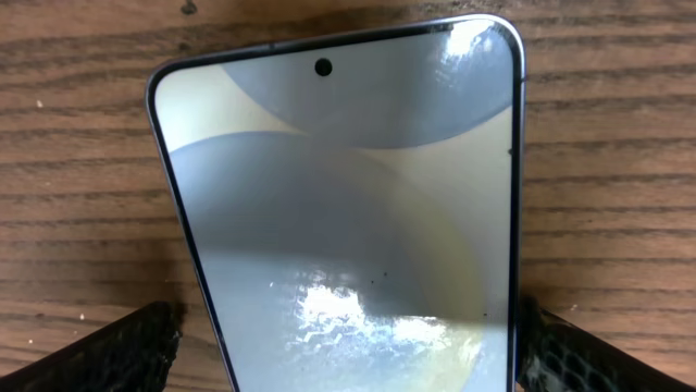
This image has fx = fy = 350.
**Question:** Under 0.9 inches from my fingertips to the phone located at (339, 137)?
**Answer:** no

